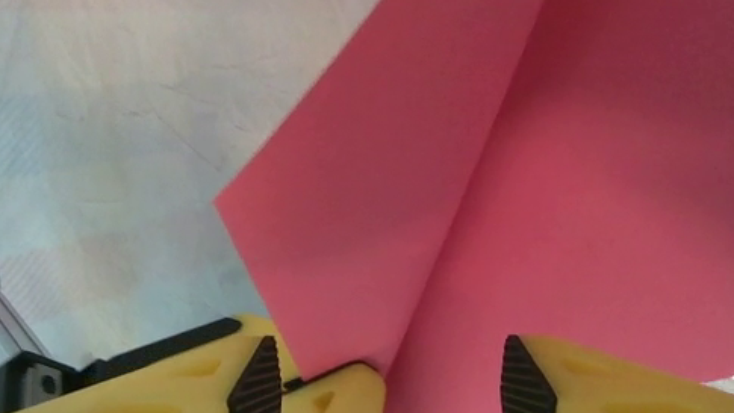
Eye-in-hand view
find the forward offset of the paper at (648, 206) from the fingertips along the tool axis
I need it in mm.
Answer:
34 mm in the pointing direction.
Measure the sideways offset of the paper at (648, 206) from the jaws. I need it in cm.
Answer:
5.2 cm right, roughly.
